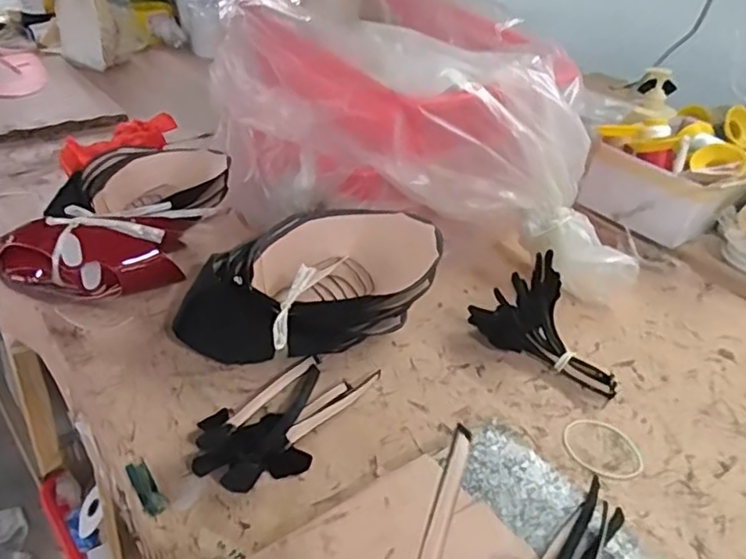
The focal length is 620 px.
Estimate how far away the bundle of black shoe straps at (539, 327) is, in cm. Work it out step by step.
Edges: (538, 253), (610, 399)
Real size ≈ 17.4 cm
Size in the image = √((610 - 538)² + (399 - 253)²) = 163 px
Distance from the camera = focal length × real size / size in the image = 620 × 17.4 / 163 = 66.2 cm
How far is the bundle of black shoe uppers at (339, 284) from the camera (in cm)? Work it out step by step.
Edges: (181, 301), (437, 272)
Real size ≈ 28.3 cm
Size in the image = √((437 - 181)² + (301 - 272)²) = 258 px
Distance from the camera = focal length × real size / size in the image = 620 × 28.3 / 258 = 68.0 cm
